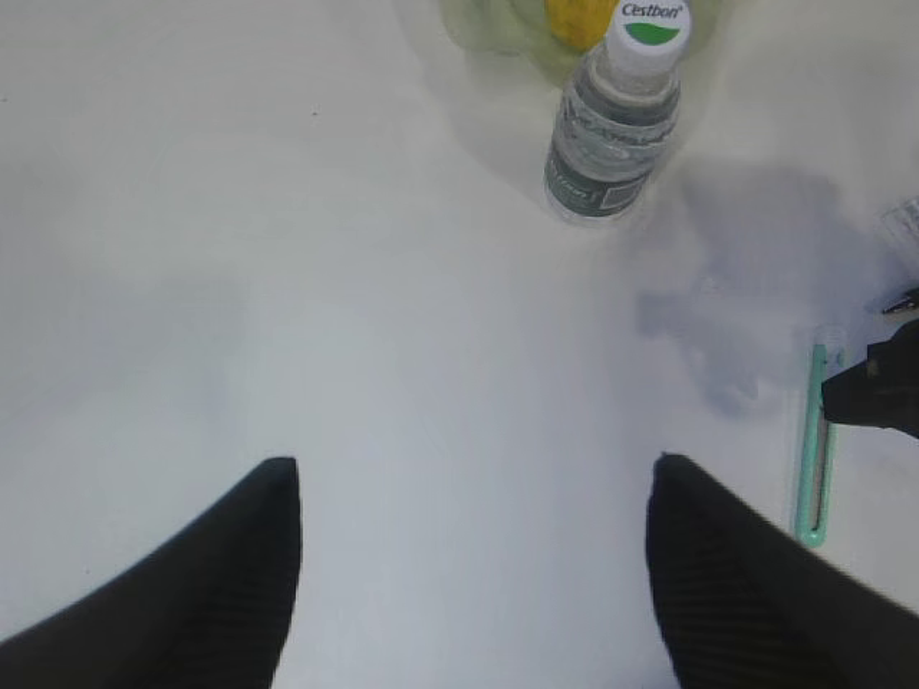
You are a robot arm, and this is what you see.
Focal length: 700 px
Question: What's the fingertip-to-target distance if the target is the bottle @ (621, 96)? Round it. Tell me briefly.
Answer: Right now, the bottle @ (621, 96) is 25 centimetres from the gripper tips.

